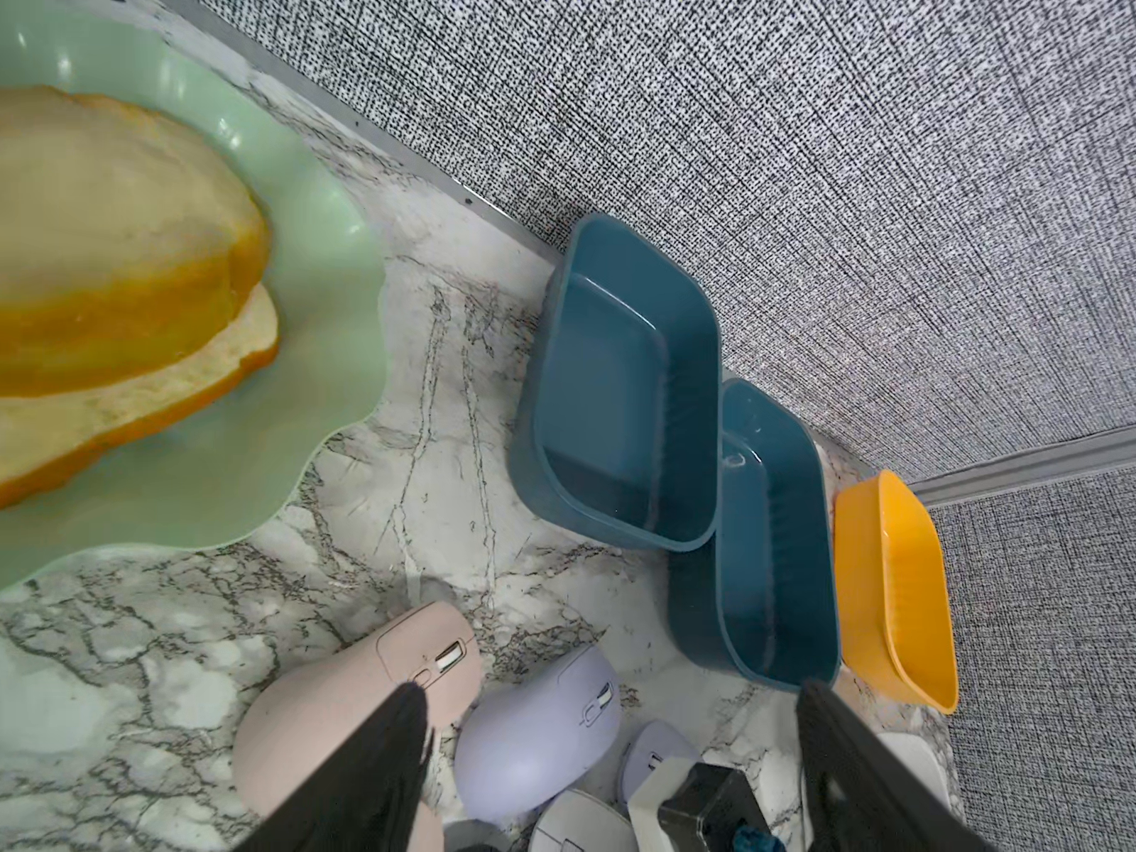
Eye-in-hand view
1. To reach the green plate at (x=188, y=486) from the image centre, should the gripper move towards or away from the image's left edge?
towards
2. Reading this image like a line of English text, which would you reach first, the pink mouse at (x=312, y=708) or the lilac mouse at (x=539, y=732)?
the pink mouse
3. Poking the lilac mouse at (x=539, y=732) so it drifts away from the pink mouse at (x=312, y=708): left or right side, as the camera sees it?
left
